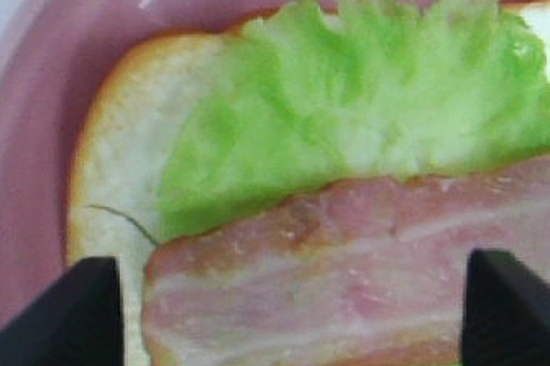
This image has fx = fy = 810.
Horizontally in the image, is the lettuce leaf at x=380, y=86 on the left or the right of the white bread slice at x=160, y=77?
Right

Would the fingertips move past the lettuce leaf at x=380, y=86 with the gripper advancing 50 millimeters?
No

